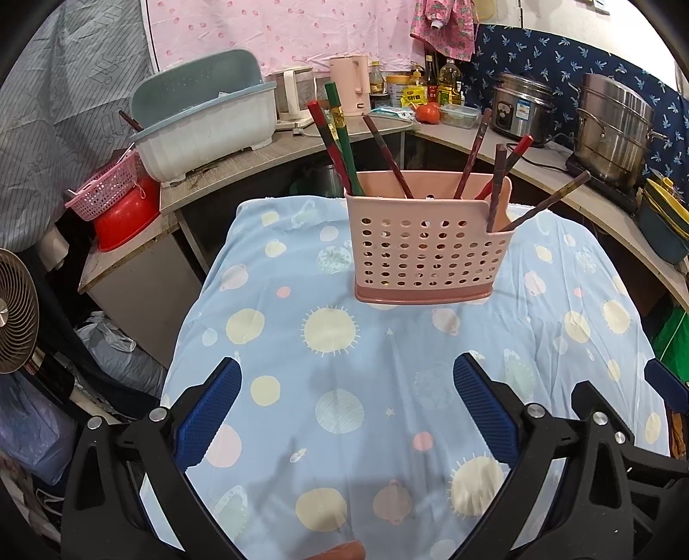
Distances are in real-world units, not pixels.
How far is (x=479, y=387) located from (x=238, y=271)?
1.223ft

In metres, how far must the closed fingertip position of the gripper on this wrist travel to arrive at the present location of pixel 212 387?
0.070

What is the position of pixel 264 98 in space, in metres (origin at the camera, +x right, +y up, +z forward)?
(-0.208, 0.467, 0.547)

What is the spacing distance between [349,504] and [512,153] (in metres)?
0.336

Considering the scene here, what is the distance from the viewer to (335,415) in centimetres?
23.6

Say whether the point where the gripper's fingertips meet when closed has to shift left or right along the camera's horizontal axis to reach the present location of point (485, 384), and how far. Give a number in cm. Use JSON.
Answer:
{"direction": "right", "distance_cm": 5.0}

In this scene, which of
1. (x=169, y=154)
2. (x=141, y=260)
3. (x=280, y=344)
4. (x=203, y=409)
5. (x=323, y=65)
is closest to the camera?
(x=203, y=409)

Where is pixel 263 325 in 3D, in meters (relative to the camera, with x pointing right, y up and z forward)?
(-0.101, -0.057, 0.315)

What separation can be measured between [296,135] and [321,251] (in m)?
0.504

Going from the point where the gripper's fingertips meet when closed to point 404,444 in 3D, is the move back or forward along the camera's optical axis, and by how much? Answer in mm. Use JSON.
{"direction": "forward", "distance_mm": 78}

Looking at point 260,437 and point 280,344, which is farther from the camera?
point 280,344

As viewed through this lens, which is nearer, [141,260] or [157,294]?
[141,260]

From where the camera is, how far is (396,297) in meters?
0.321

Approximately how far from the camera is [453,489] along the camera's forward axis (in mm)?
168

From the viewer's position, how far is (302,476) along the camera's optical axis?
19.2cm

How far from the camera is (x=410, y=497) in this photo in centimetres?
17.0

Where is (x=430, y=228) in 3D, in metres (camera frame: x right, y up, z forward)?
(0.082, 0.049, 0.242)

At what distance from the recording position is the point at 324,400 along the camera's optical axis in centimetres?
24.8

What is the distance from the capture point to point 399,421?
0.226 meters

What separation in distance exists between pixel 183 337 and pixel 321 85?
1.008 m

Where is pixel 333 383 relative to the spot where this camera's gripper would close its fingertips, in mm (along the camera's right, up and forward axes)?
(-12, -73, 129)

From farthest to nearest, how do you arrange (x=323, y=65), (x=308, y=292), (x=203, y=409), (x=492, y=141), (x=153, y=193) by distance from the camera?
(x=323, y=65)
(x=492, y=141)
(x=153, y=193)
(x=308, y=292)
(x=203, y=409)

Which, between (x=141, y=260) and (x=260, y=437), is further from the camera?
(x=141, y=260)

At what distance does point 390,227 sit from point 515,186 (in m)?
0.617

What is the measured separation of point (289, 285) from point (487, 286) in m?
0.266

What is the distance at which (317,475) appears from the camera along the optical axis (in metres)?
0.194

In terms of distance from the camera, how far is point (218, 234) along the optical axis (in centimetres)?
87.1
